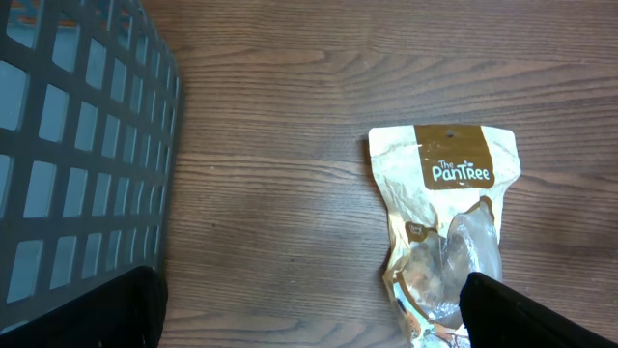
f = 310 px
Q1. If x were measured rightward from the left edge, which of the dark plastic grid basket at (93, 92) and the image centre would have the higher x, the object or the centre?
A1. the centre

Q2. Gust hitting the dark plastic grid basket at (93, 92) on its outward-facing side: would it move right or left in the photo?
A2. right

